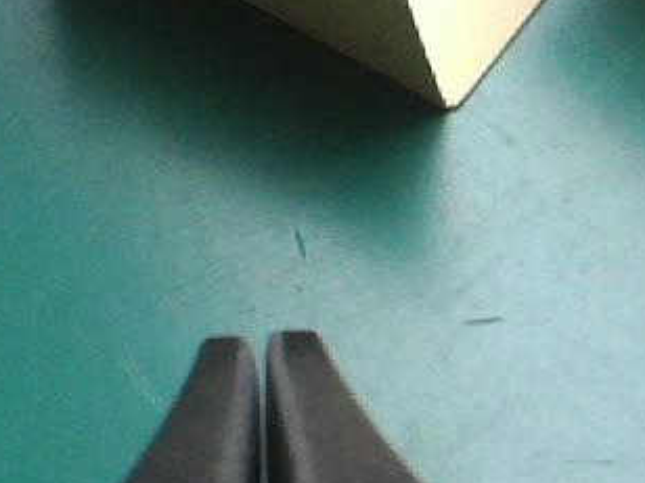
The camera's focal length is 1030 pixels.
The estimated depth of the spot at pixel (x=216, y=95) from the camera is 11.8 inches.
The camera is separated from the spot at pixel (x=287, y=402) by 3.9 inches.
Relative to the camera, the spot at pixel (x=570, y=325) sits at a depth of 10.1 inches.
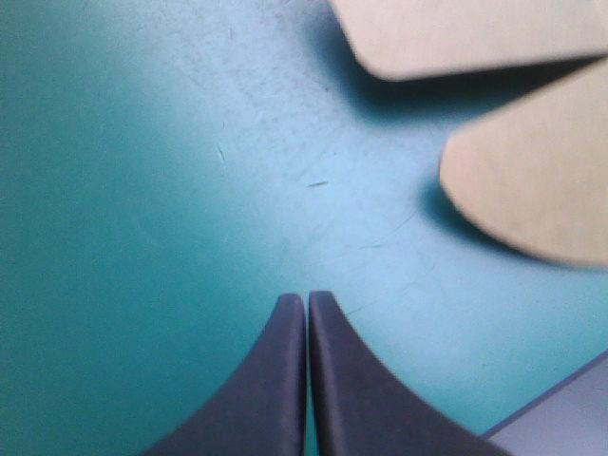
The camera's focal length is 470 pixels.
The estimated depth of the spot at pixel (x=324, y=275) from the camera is 8.4 inches.
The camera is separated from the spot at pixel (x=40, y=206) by 9.2 inches.
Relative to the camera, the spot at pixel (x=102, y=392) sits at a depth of 8.3 inches.
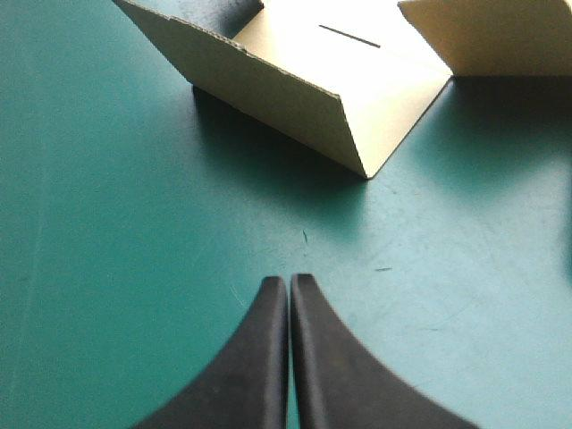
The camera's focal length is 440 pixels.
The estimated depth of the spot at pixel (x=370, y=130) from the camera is 11.8 inches.
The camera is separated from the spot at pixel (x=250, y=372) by 2.9 inches.
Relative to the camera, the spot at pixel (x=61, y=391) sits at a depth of 10.1 inches.
